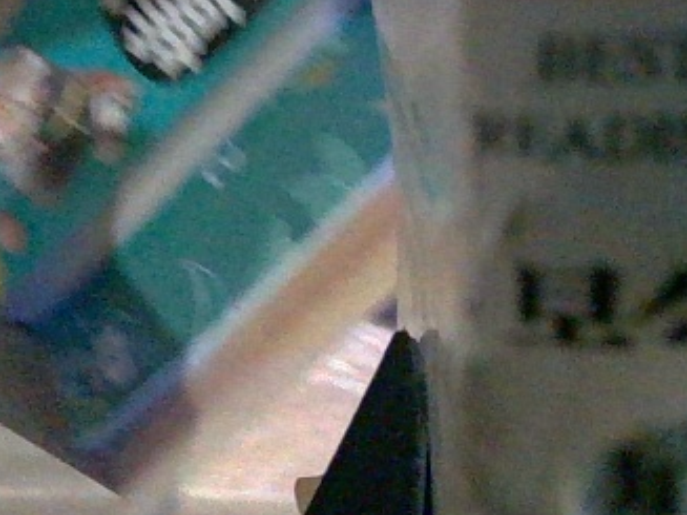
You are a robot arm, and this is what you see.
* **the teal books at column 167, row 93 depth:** 27.4 centimetres
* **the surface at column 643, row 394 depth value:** 5.4 centimetres
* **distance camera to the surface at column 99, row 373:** 31.1 centimetres
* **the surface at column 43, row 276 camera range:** 30.1 centimetres
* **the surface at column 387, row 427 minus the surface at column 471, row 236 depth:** 2.7 centimetres
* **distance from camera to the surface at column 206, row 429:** 30.3 centimetres
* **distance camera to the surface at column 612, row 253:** 5.2 centimetres
